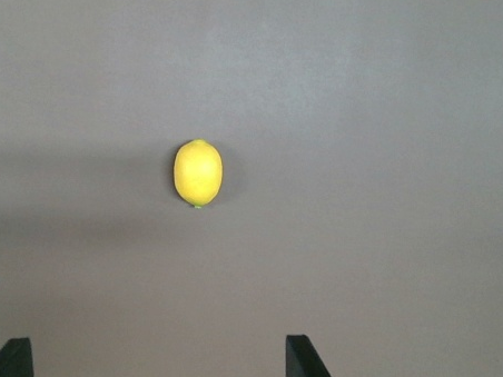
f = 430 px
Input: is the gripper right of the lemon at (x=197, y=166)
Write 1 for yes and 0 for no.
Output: 0
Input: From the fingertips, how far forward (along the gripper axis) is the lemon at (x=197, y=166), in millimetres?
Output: 367
